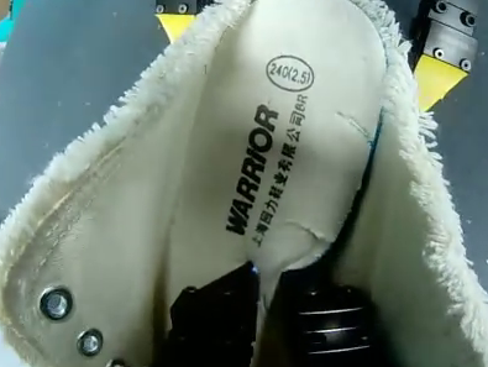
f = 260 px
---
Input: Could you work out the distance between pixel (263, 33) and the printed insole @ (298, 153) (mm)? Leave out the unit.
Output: 43
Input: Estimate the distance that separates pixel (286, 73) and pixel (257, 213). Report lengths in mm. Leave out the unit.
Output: 49
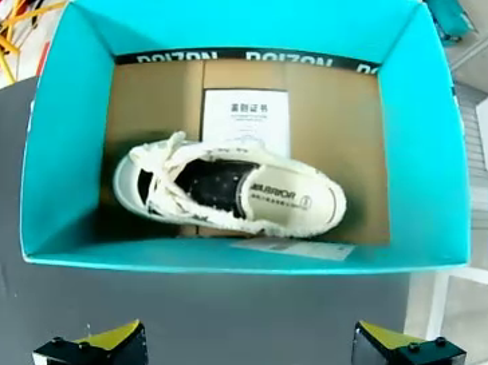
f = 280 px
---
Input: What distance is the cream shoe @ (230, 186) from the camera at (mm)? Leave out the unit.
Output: 267
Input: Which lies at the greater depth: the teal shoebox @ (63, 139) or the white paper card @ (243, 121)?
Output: white paper card
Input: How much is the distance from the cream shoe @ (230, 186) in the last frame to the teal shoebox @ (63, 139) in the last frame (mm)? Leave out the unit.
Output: 192
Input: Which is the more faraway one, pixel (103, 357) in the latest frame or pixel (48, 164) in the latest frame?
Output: pixel (48, 164) in the latest frame
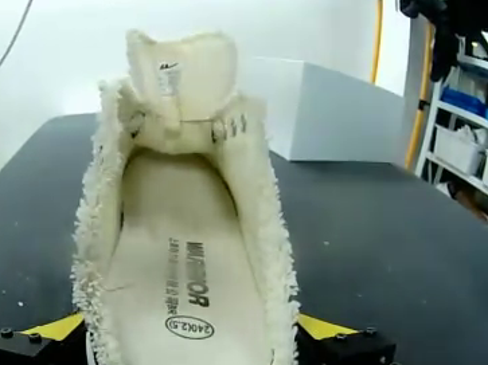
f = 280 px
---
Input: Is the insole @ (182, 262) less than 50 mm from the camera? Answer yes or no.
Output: No.
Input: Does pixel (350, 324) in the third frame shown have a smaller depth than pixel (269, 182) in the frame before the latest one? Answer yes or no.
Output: Yes.
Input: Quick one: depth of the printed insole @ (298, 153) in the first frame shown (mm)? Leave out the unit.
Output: 84
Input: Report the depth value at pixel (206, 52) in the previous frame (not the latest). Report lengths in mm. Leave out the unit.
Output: 355
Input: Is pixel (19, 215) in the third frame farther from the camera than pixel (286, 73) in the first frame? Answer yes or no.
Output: Yes.
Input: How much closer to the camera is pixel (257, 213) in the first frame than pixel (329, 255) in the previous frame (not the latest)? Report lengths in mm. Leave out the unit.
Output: 133
